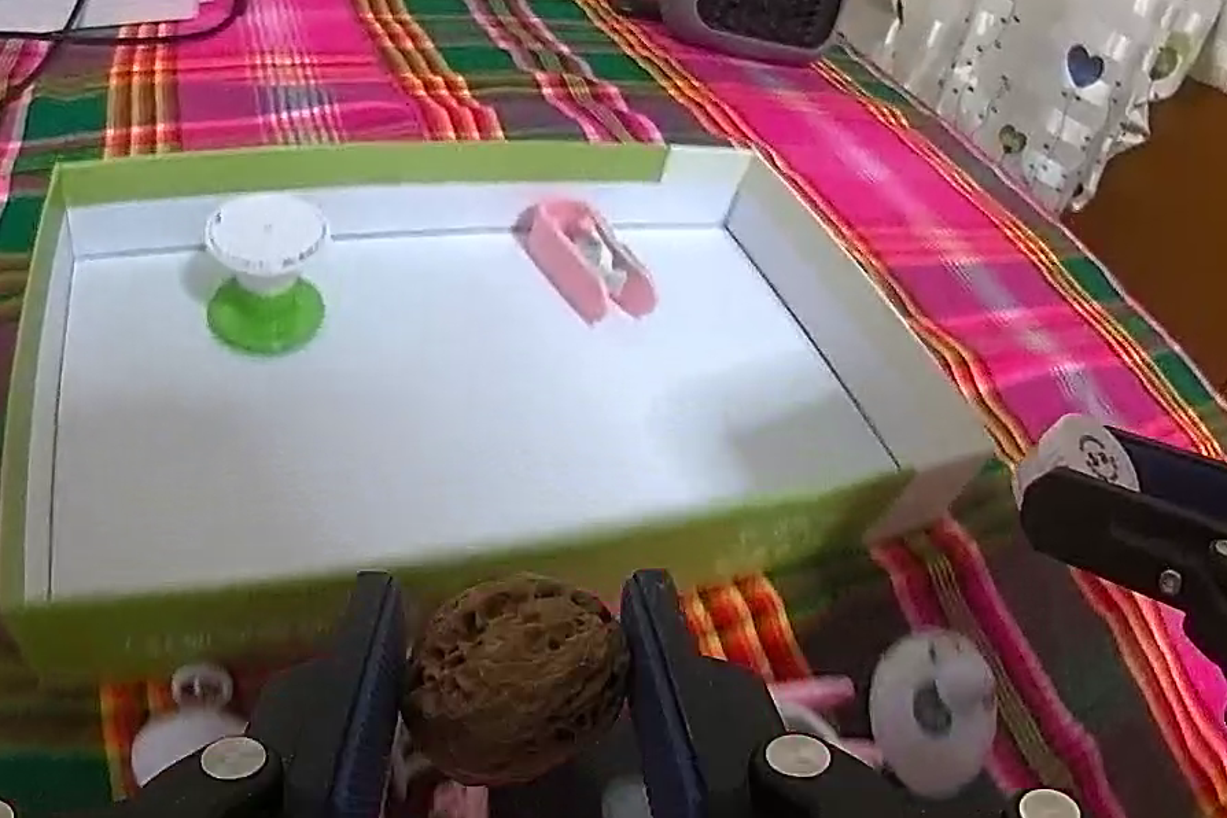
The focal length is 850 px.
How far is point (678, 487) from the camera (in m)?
0.220
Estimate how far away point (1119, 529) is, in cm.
12.9
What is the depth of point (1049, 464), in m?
0.149
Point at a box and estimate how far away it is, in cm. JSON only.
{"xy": [194, 498], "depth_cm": 18.9}
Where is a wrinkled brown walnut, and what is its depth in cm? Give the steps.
Location: (522, 671)
Edge pixels: (413, 736), (612, 617)
Size in the image = sqrt((612 - 413)**2 + (736 - 617)**2) = 232 px
True size ~ 3.0 cm
Depth = focal length * true size / size in the image = 850 * 3.0 / 232 = 11.0 cm
